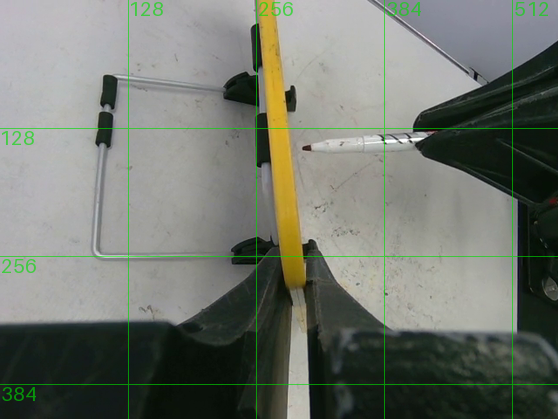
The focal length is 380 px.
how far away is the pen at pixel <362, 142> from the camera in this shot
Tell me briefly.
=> In this image, the depth of the pen at pixel <362, 142> is roughly 20.3 cm.
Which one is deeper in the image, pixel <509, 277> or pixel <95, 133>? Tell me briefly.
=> Checking pixel <95, 133> against pixel <509, 277>, the farther from the camera turns out to be pixel <509, 277>.
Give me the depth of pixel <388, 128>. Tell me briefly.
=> The z-distance from the camera to pixel <388, 128> is 44.0 cm.
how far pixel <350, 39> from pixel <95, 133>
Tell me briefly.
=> Straight-line distance, pixel <350, 39> to pixel <95, 133>: 33.0 cm.
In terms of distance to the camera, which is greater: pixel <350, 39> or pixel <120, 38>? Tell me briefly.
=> In this photo, of pixel <350, 39> and pixel <120, 38>, the more distant one is pixel <350, 39>.
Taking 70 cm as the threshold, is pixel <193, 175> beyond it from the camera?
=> No
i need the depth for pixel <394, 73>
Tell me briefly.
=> Pixel <394, 73> has a depth from the camera of 48.7 cm.
